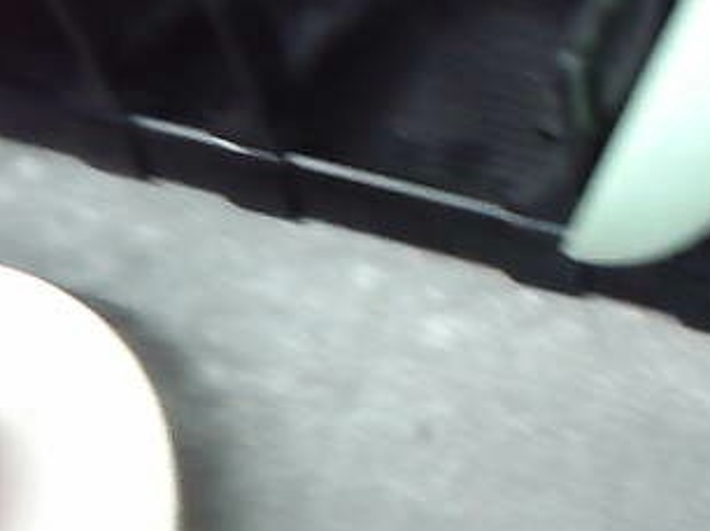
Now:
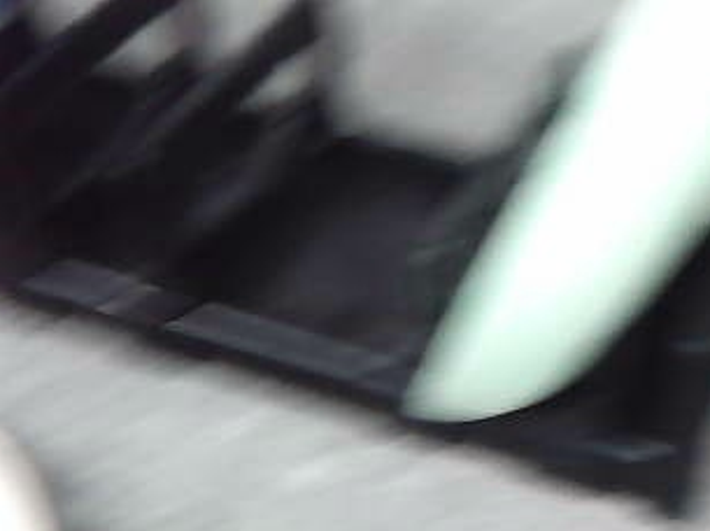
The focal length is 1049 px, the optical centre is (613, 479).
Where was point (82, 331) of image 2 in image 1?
[183, 178]
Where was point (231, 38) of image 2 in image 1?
out of view
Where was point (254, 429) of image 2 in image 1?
[380, 280]
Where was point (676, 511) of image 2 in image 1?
out of view
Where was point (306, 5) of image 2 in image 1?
out of view
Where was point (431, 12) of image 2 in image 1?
out of view
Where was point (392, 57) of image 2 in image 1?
out of view
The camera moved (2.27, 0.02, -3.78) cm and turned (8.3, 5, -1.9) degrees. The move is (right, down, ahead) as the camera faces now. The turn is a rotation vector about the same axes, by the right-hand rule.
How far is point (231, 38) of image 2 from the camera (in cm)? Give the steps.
In image 1: out of view, so can't triangulate
Estimated depth ≈ 45.3 cm
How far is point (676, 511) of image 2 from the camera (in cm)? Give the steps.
In image 1: out of view, so can't triangulate
Estimated depth ≈ 30.6 cm
